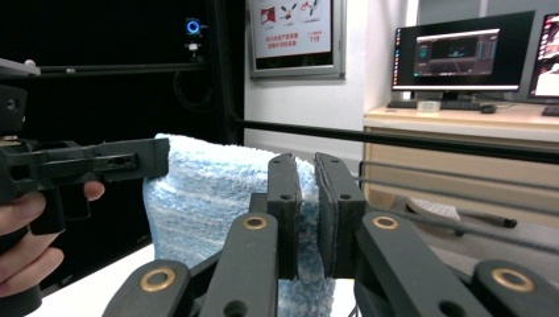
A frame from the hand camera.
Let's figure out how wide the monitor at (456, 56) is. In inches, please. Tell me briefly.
Roughly 14.2 inches.
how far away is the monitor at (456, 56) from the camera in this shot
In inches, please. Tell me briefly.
59.0 inches from the camera.
